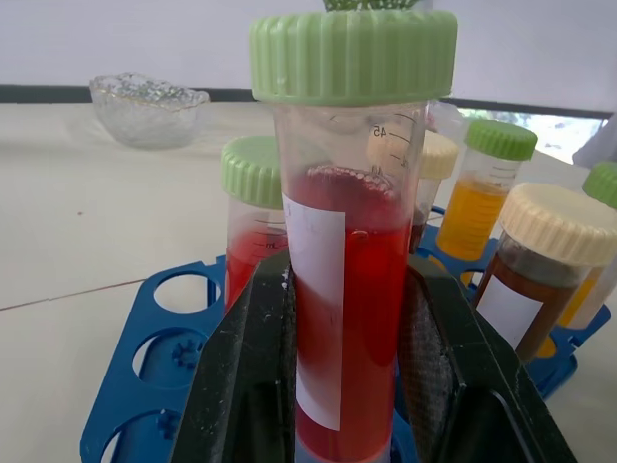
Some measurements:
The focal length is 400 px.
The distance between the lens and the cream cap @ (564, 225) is 0.117 m.
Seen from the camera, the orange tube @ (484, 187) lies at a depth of 0.212 m.
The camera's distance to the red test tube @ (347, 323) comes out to 0.077 m.
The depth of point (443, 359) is 0.062 m.
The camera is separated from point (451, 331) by 0.064 m.
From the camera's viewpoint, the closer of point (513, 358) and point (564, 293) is point (513, 358).
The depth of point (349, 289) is 0.073 m.
